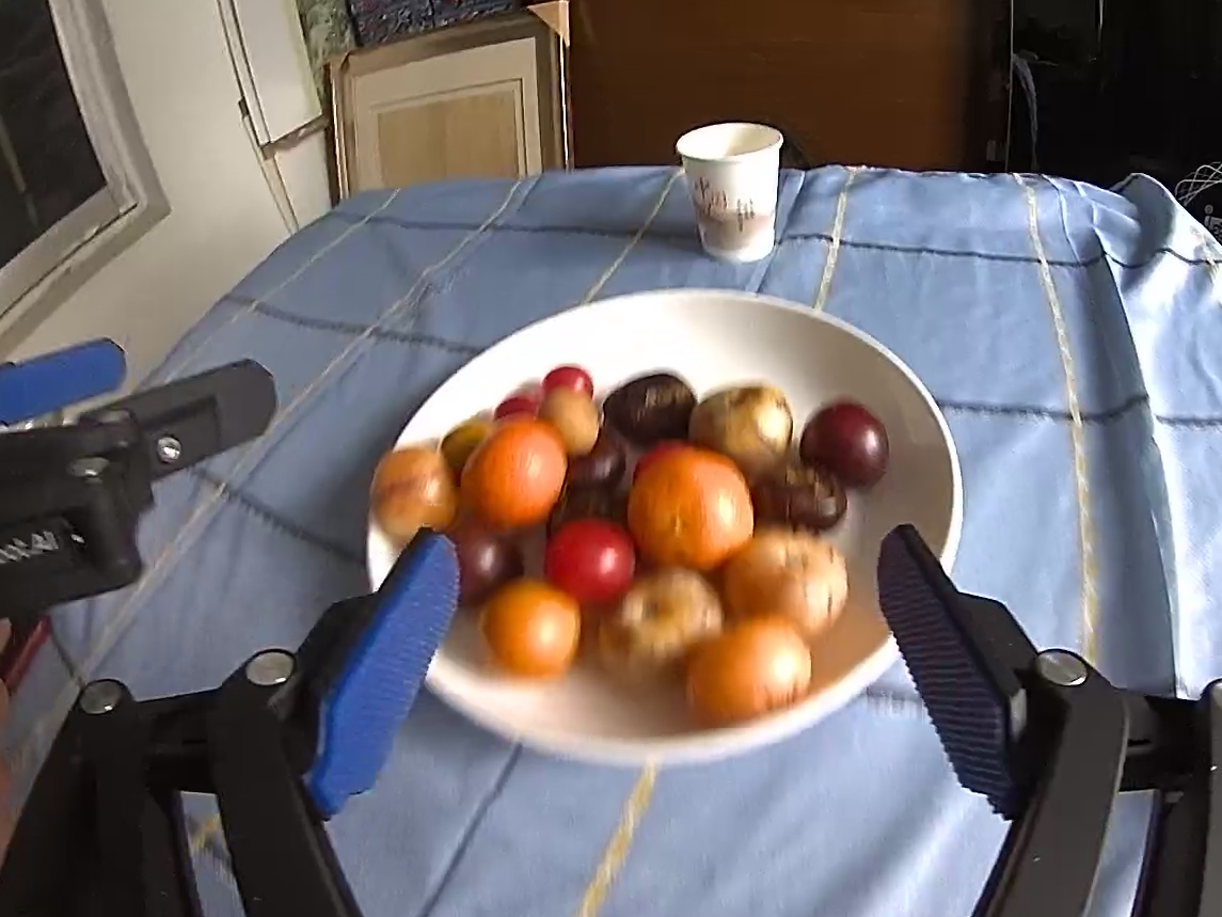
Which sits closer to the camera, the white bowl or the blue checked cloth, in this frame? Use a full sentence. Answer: Between the white bowl and the blue checked cloth, the lens is nearest to the blue checked cloth.
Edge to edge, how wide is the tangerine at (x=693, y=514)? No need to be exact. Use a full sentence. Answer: The tangerine at (x=693, y=514) measures 46 millimetres across.
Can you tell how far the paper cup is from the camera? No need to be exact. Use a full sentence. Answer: The camera's distance to the paper cup comes out to 457 millimetres.
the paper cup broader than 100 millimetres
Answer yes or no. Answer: no
